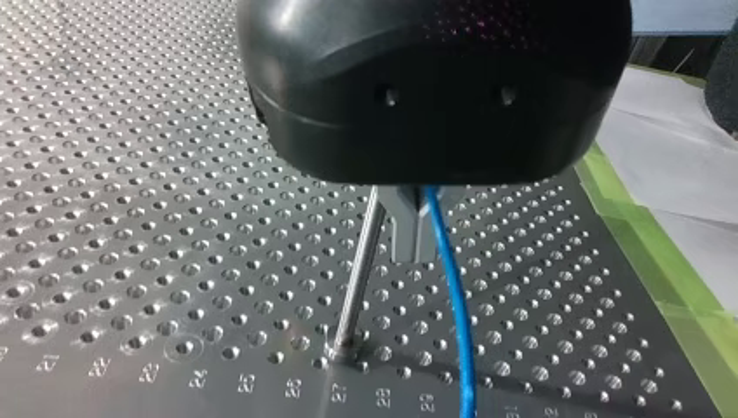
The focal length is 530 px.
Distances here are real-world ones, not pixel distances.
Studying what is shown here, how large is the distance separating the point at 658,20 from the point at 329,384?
837 millimetres

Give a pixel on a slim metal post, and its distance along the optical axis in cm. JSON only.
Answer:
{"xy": [357, 269], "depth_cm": 21.8}

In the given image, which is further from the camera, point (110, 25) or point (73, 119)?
point (110, 25)

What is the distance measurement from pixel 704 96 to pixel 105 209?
804 millimetres

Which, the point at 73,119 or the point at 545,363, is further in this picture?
the point at 73,119

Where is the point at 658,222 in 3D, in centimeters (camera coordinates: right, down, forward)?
(22.2, -0.3, 41.5)

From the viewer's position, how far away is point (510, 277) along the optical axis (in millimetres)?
321

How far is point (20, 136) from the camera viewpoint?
33.6 cm

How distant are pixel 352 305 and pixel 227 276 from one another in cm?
8.3

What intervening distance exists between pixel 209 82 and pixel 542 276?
1.030ft

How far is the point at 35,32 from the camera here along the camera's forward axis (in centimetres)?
46.5

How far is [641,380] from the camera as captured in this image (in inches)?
10.83

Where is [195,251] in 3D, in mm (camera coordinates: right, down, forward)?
(-96, 14, 285)

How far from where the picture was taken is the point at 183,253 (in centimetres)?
28.2

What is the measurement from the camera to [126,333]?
23.5 centimetres

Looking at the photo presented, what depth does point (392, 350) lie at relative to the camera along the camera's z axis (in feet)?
0.84

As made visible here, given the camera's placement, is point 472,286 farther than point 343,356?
Yes

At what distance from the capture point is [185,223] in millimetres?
301
